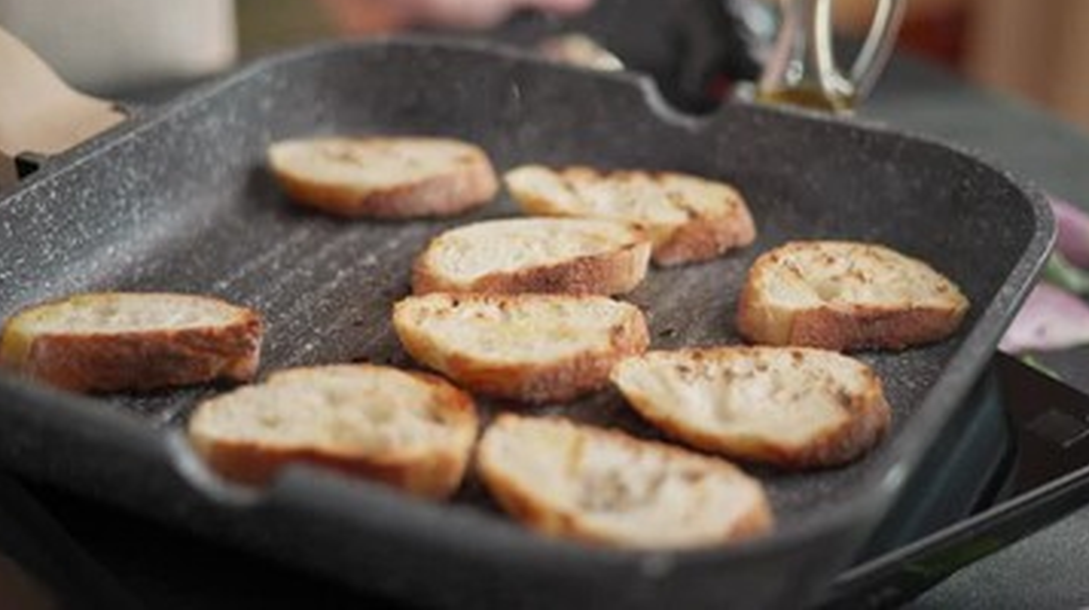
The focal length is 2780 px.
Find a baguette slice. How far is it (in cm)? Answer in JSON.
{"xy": [343, 428], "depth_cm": 78.9}
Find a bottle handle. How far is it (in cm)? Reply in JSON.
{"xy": [880, 19], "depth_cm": 108.7}
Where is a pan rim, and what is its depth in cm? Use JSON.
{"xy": [510, 532], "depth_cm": 68.4}
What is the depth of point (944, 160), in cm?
94.6
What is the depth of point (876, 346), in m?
0.890
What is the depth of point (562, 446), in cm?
78.2
